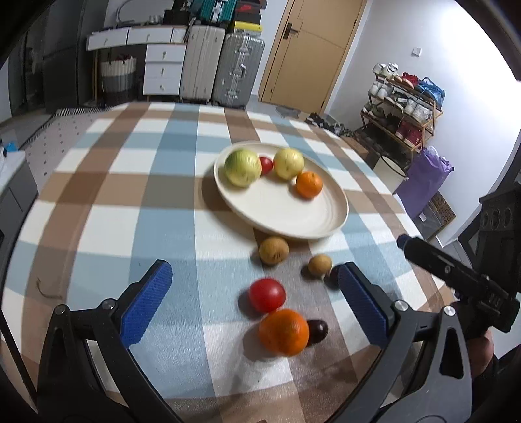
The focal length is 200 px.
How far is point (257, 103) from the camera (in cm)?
213.9
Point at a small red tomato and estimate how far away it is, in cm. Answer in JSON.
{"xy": [266, 294], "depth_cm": 14.9}
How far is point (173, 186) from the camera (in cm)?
24.3
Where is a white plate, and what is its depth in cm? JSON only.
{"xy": [270, 204], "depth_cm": 26.3}
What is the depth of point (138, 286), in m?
0.08
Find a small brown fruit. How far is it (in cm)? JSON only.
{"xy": [274, 250], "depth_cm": 18.6}
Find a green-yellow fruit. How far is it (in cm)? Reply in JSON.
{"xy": [243, 168], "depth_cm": 24.0}
